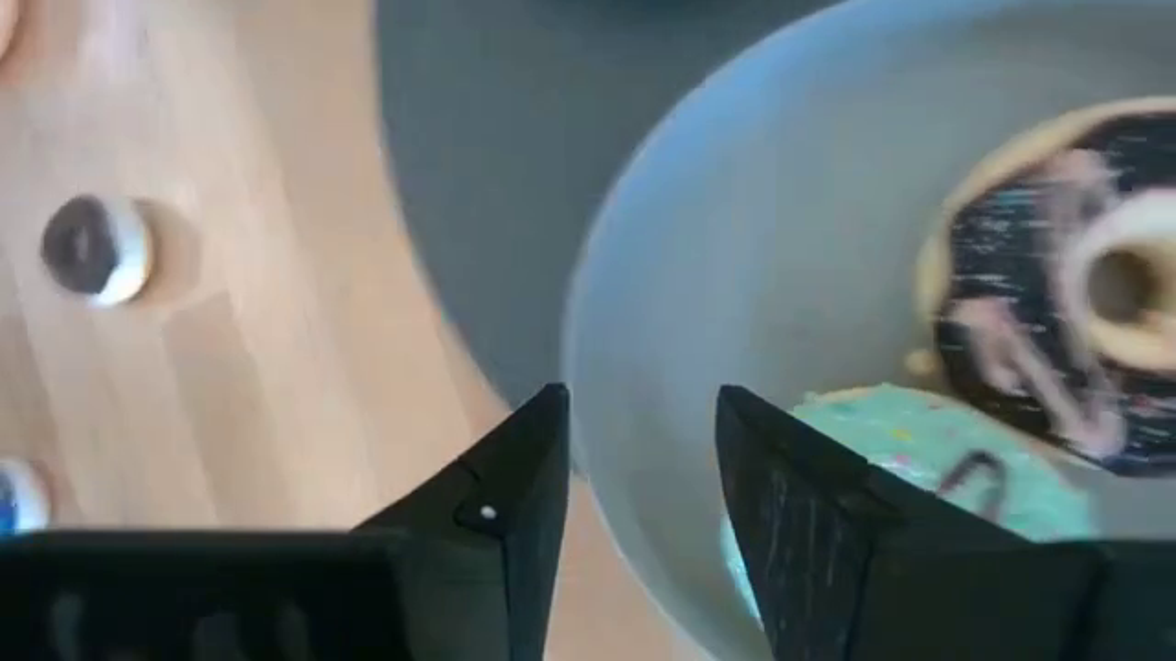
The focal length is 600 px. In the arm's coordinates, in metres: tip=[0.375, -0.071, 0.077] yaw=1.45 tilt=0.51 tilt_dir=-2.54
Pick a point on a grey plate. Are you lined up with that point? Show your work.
Grey plate: pixel (741, 287)
Where the gripper would land: (714, 395)
Gap right in the picture ≈ 0.008 m
Gap up in the picture ≈ 0.033 m
Picture right, in the arm's axes = (cos(yaw), sin(yaw)) = (cos(1.45), sin(1.45)) = (0.121, 0.993)
Picture up, in the arm's axes = (-sin(yaw), cos(yaw)) = (-0.993, 0.121)
Move = gap right * picture right + gap up * picture up = 0.008 * (0.121, 0.993) + 0.033 * (-0.993, 0.121) = (-0.032, 0.012) m
Goal = tip + move = (0.375, -0.071) + (-0.032, 0.012) = (0.343, -0.059) m
Distance to move = sqrt((-0.032)^2 + 0.012^2) = 0.034 m
Lined up (within 0.02 m)? 0.034 >= 0.02, so no
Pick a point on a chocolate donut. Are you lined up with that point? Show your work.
Chocolate donut: pixel (1055, 342)
Where the gripper would land: (714, 395)
Gap right in the picture ≈ 0.079 m
Gap up in the picture ≈ 0.017 m
Picture right, in the arm's axes = (cos(yaw), sin(yaw)) = (cos(1.45), sin(1.45)) = (0.121, 0.993)
Picture up, in the arm's axes = (-sin(yaw), cos(yaw)) = (-0.993, 0.121)
Move = gap right * picture right + gap up * picture up = 0.079 * (0.121, 0.993) + 0.017 * (-0.993, 0.121) = (-0.007, 0.081) m
Goal = tip + move = (0.375, -0.071) + (-0.007, 0.081) = (0.368, 0.010) m
Distance to move = sqrt((-0.007)^2 + 0.081^2) = 0.081 m
Lined up (within 0.02 m)? 0.081 >= 0.02, so no
